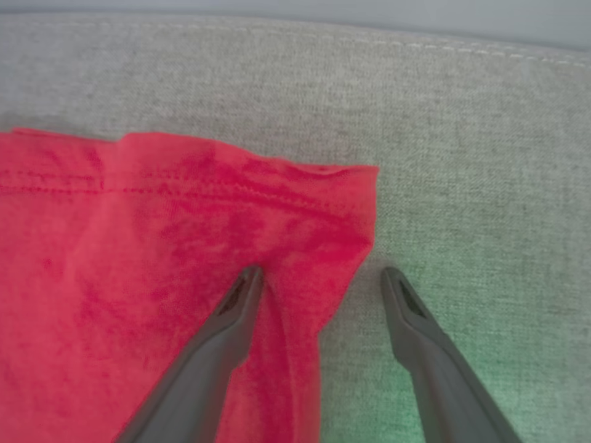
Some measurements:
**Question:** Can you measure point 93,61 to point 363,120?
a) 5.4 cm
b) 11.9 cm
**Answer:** b

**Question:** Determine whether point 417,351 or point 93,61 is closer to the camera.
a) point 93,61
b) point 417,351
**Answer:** b

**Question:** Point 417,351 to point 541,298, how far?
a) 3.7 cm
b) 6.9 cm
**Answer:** b

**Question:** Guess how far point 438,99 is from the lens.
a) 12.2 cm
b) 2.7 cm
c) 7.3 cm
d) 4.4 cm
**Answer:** a

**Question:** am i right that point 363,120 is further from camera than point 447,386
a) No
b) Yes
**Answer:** b

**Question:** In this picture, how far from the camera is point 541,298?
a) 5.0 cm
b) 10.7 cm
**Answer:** b

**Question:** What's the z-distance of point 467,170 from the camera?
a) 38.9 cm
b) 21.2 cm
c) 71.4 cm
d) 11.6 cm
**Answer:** d

